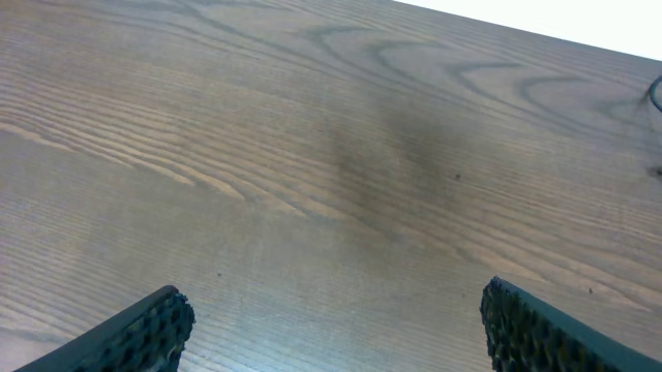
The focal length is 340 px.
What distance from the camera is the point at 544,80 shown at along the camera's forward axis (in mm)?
450

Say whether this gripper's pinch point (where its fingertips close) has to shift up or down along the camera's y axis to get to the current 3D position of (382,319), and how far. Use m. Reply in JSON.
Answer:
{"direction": "down", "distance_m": 0.101}

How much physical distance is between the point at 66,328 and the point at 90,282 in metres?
0.04

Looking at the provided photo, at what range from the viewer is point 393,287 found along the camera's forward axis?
34.8 centimetres

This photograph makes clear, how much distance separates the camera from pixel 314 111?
42.2 cm

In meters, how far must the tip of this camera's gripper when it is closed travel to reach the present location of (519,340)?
0.05

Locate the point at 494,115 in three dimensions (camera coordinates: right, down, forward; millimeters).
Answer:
(206, -91, 428)

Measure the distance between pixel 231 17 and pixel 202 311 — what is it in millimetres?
393

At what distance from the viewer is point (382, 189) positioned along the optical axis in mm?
387

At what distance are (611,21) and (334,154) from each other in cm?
40.9

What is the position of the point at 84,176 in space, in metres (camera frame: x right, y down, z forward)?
(-0.288, -0.011, 0.383)

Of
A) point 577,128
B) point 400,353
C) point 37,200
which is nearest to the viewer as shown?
point 400,353

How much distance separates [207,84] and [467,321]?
41.3 cm

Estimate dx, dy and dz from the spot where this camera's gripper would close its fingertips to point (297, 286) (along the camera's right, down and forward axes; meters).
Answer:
(-0.037, 0.070, 0.251)

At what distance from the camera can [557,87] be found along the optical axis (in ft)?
1.47

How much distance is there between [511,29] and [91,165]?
1.914ft

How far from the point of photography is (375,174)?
1.290 ft

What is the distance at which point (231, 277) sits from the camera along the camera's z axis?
1.140ft

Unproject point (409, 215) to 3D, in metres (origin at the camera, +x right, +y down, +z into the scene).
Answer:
(0.084, 0.033, 0.377)

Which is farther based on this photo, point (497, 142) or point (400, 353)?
point (497, 142)

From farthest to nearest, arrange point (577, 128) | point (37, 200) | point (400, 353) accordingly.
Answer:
1. point (577, 128)
2. point (37, 200)
3. point (400, 353)

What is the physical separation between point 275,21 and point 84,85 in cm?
26.4

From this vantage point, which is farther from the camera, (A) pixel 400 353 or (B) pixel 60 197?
(B) pixel 60 197

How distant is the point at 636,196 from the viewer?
39.2cm

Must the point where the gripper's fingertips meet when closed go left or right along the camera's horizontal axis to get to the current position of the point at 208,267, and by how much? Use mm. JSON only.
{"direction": "left", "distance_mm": 131}

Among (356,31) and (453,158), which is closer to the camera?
(453,158)

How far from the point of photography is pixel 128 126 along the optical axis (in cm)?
40.7
